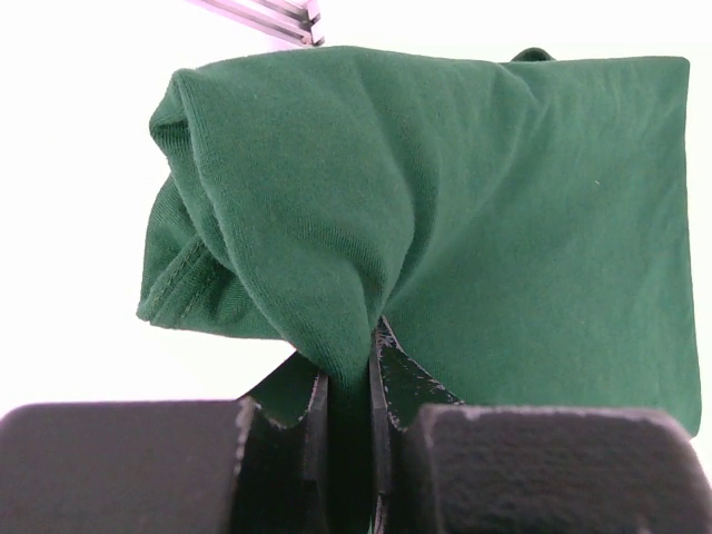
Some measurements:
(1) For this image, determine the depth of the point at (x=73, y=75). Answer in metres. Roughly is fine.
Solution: 0.39 metres
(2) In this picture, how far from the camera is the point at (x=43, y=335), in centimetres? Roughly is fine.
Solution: 35 centimetres
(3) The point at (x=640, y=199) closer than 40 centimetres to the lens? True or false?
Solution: true
